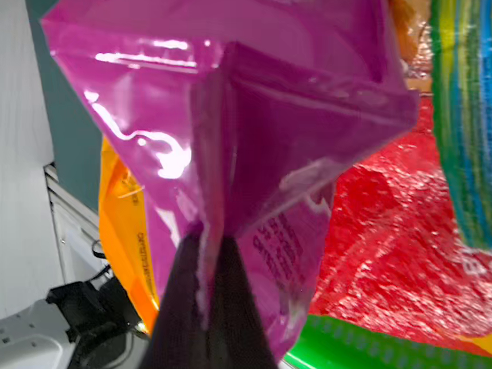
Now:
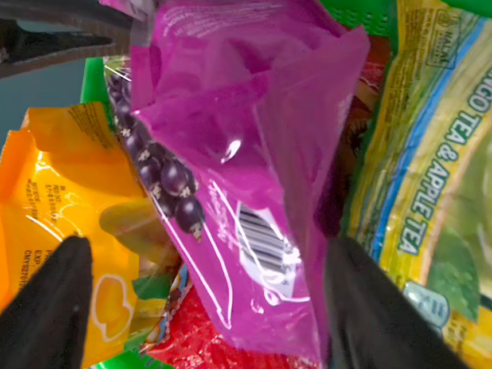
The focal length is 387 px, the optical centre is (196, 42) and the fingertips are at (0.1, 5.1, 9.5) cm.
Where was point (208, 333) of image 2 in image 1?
[349, 268]
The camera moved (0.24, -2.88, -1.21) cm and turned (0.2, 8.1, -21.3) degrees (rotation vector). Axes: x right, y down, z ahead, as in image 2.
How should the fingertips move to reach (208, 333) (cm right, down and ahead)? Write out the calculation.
Same point in image 1: (349, 268)
Lens distortion: small, but non-square pixels can throw off triangulation
Estimated depth ≈ 19.3 cm
Right of the camera ≈ 0.6 cm
Down from the camera ≈ 13.6 cm
From the fingertips = (right, down, depth) - fingertips = (0.6, 13.6, 19.3) - (0.1, 5.1, 9.5) = (0.5, 8.5, 9.8) cm
If I closed now, would that point be between the fingertips? no
